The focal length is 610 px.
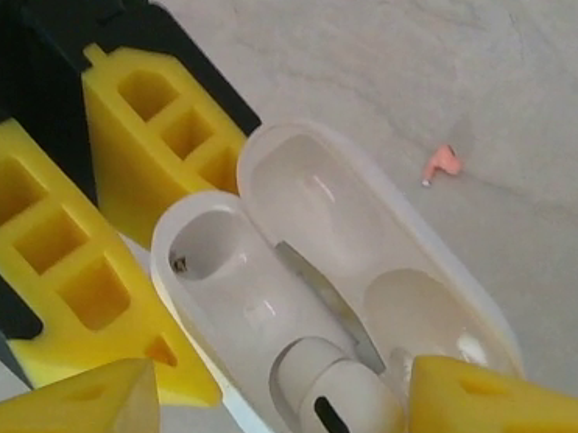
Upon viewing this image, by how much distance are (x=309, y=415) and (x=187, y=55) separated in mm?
76

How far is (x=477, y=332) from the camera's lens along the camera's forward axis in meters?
0.095

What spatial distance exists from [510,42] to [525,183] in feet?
0.423

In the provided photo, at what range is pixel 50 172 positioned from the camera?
107mm

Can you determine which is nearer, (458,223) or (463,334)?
(463,334)

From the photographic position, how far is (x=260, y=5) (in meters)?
0.521

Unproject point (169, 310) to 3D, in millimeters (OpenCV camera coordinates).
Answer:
(-22, 17, 111)

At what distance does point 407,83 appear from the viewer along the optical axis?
46.7 centimetres

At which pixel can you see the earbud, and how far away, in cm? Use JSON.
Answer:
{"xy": [354, 416], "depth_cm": 9.1}

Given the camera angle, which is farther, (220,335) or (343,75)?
(343,75)

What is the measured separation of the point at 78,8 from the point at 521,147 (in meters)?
0.373

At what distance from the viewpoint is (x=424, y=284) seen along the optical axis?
98 mm

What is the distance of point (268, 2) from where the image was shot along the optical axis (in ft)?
1.714

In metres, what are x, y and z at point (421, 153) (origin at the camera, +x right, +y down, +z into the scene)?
(0.094, -0.046, 0.437)

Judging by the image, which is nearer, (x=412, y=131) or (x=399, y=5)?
(x=412, y=131)

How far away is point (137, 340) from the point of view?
0.108 metres

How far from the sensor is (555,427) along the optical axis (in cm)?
7.3

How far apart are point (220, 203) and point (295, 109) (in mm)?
365
